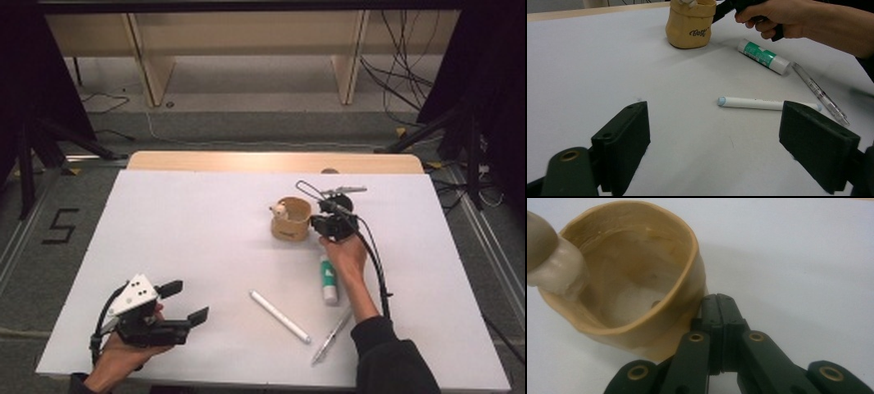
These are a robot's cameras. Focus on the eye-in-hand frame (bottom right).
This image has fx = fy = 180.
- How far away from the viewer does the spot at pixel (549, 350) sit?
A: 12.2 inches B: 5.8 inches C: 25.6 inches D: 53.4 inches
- B
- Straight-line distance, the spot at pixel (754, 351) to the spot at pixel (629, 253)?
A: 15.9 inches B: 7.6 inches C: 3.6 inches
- C
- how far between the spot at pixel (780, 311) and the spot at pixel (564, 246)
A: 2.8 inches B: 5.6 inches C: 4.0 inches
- B
